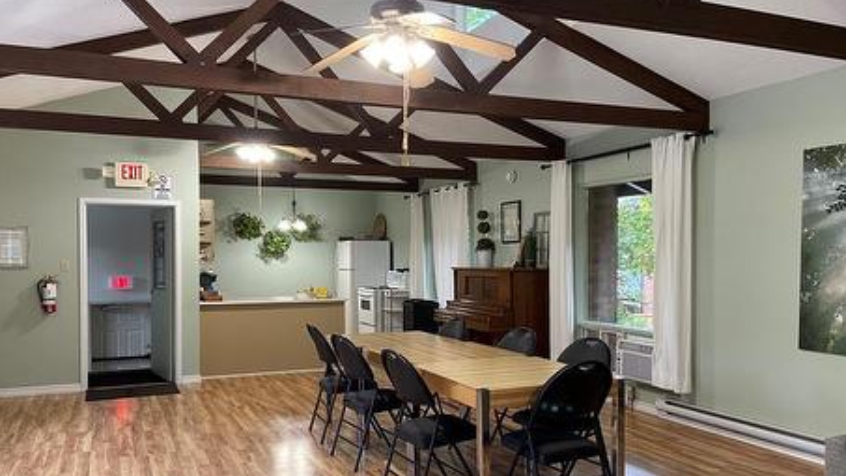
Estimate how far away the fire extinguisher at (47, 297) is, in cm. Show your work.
Edge pixels: (47, 275), (46, 314)
True size ≈ 40.1 cm
Apparent size = √((47 − 46)² + (314 − 275)²) = 39 px
Focal length ≈ 670 px
Distance = focal length × true size ÷ apparent size = 670 × 40.1 ÷ 39 = 688.9 cm
